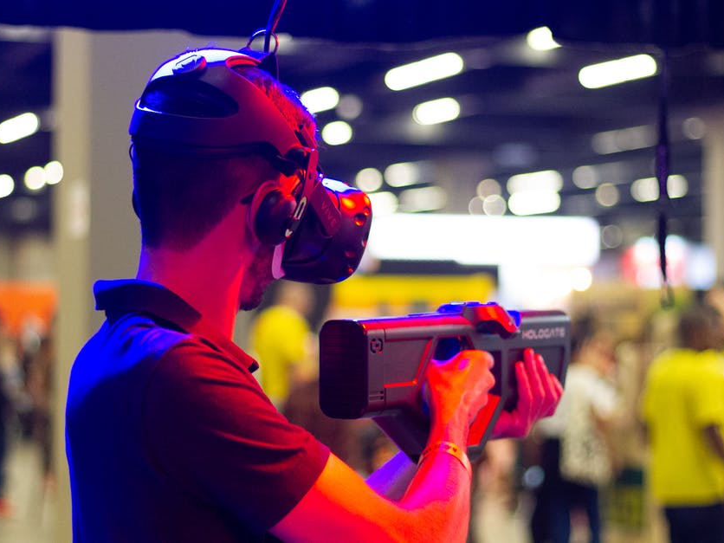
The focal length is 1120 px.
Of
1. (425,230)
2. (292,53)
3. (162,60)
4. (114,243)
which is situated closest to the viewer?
(162,60)

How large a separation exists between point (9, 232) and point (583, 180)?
14964 millimetres

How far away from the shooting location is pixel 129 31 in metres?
2.23

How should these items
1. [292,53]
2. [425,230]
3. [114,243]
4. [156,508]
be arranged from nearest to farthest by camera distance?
[156,508], [114,243], [292,53], [425,230]

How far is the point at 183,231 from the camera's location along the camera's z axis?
45.9 inches

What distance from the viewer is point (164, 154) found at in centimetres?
117

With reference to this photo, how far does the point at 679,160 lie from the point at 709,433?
16539 millimetres

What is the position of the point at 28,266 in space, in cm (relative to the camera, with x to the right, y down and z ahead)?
(-866, -13, 2894)

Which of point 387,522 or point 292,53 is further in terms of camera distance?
point 292,53

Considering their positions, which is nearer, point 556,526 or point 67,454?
point 67,454

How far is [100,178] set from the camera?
3.94 metres

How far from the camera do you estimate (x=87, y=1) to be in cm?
216

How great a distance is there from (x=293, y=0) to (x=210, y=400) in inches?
54.8

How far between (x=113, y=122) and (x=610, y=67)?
355 inches

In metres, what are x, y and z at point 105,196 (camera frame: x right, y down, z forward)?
(-0.91, -0.27, 3.96)

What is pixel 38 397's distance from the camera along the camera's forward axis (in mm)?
11313

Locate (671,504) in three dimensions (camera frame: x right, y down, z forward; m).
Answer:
(1.45, 1.09, 5.30)

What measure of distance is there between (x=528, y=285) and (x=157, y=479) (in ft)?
48.3

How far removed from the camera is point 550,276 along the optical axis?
1591 cm

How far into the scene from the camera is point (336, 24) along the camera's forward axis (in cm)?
235

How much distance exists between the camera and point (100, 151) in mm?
3972

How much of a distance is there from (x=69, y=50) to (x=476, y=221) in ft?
39.8

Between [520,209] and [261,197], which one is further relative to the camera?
[520,209]
